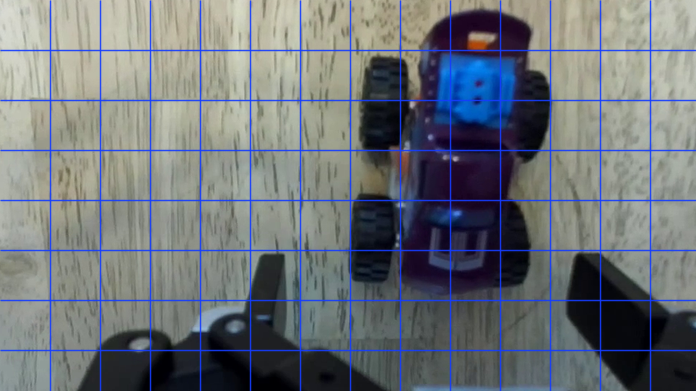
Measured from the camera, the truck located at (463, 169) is 0.123 m away.
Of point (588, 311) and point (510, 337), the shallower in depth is point (588, 311).
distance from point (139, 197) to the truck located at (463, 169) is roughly 0.106 m
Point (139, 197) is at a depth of 0.171 m.
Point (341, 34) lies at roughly 0.166 m from the camera.
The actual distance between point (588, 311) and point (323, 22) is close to 0.115 m.
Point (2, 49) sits 0.163 m from the camera.
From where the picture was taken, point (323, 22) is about 0.165 m away.
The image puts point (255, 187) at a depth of 0.172 m.
